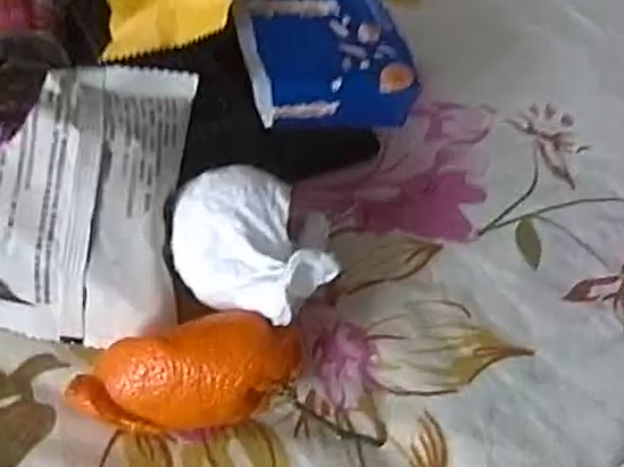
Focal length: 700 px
Q1. When a scanner sweeps this picture from top to bottom, does it reach the blue pack later than the orange peel?
A1. no

Q2. If you swept your eyes up from the bottom edge of the picture, which of the blue pack or the white wad would you come to first?
A2. the white wad

Q3. To set a block down between the white wad and the printed wrapper in the image, which side of the white wad should it go on, right or left?
A3. left

Q4. Looking at this photo, which side of the blue pack holds the orange peel, right or left?
A4. left

Q5. An arrow in the image starts at the blue pack and ends at the orange peel. Ignoring vertical movement, which way does it point, right or left?
A5. left

